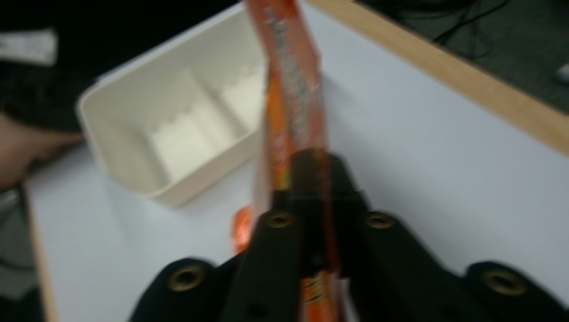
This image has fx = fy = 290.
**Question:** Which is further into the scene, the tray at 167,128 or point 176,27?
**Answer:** point 176,27

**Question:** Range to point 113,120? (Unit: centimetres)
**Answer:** 35.8 centimeters

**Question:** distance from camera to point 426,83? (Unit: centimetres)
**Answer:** 39.0 centimeters

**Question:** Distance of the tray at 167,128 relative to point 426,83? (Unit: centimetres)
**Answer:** 35.9 centimeters

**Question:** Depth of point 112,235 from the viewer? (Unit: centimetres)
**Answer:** 33.3 centimeters

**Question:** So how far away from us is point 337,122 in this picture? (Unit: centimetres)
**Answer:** 38.1 centimeters

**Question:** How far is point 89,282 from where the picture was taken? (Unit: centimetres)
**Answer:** 31.0 centimeters

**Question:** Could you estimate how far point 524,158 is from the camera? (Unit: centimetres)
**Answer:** 31.8 centimeters

